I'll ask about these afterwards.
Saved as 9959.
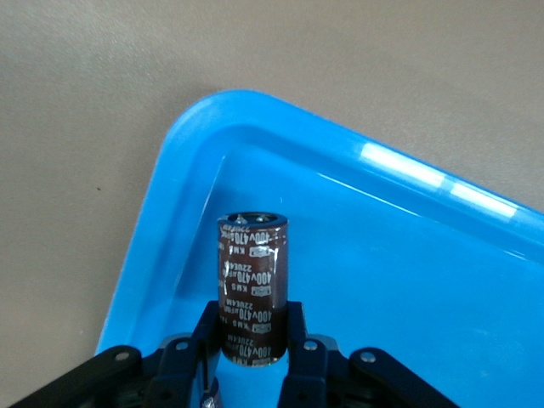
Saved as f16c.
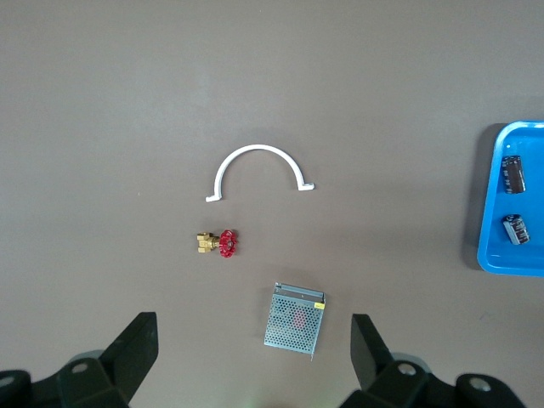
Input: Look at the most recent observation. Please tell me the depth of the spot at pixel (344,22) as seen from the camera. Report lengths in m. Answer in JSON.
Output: {"answer_m": 0.552}
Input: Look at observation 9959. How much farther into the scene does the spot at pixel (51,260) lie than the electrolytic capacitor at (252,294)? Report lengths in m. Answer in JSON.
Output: {"answer_m": 0.049}
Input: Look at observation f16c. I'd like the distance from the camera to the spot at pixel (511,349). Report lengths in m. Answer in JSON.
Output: {"answer_m": 0.632}
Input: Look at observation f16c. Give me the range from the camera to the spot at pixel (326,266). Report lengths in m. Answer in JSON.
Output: {"answer_m": 0.635}
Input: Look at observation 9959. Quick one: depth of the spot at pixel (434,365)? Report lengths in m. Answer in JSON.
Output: {"answer_m": 0.199}
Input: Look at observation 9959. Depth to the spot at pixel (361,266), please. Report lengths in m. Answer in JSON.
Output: {"answer_m": 0.184}
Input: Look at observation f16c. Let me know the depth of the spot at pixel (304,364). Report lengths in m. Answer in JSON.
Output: {"answer_m": 0.678}
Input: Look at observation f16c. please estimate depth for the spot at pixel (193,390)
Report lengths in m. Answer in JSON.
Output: {"answer_m": 0.714}
